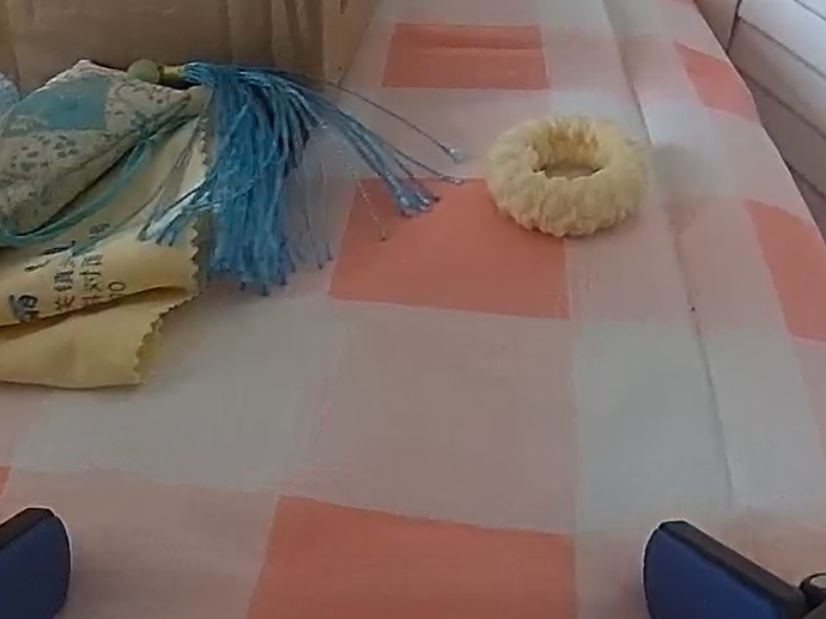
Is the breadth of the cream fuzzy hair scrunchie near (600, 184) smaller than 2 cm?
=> No.
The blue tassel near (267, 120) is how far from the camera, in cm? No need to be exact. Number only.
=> 23
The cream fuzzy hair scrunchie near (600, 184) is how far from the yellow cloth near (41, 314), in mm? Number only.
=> 142
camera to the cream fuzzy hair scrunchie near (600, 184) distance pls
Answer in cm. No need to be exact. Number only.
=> 22
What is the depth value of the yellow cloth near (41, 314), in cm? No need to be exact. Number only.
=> 20
